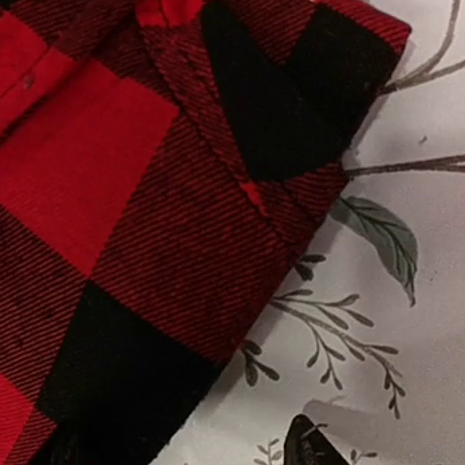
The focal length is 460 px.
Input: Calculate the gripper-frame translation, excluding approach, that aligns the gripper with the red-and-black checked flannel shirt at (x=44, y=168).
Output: left by 28 millimeters, up by 56 millimeters
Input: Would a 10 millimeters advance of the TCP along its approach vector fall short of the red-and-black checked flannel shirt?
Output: yep
